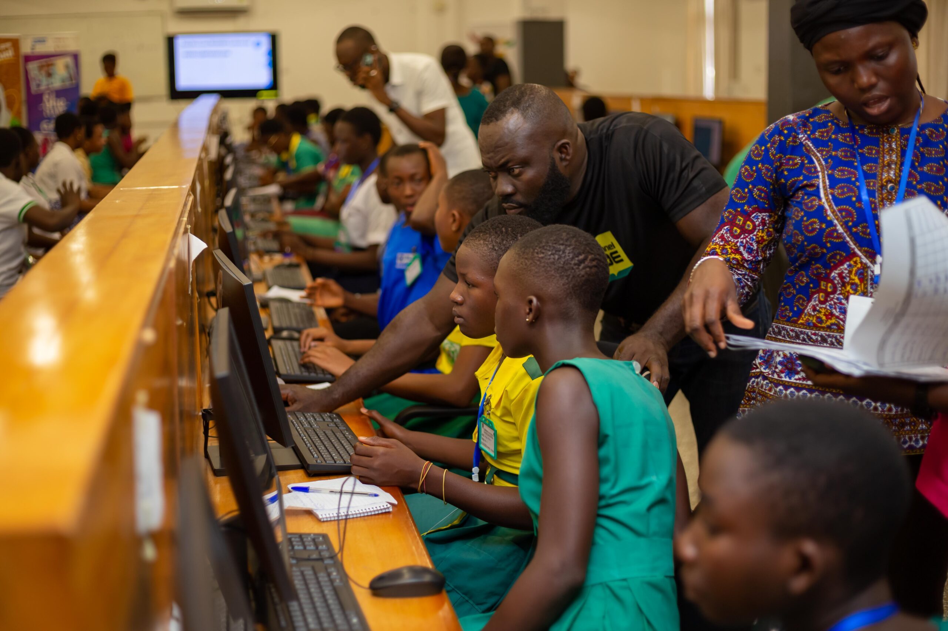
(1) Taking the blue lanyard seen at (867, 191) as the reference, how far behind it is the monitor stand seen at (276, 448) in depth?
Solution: 0.43m
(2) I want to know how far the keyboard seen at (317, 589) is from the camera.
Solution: 1.91m
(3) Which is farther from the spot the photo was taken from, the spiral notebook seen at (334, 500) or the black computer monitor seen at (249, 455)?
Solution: the spiral notebook
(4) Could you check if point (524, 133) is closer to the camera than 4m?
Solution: yes
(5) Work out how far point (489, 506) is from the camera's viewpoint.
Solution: 2.22m
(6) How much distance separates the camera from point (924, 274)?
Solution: 1.67m
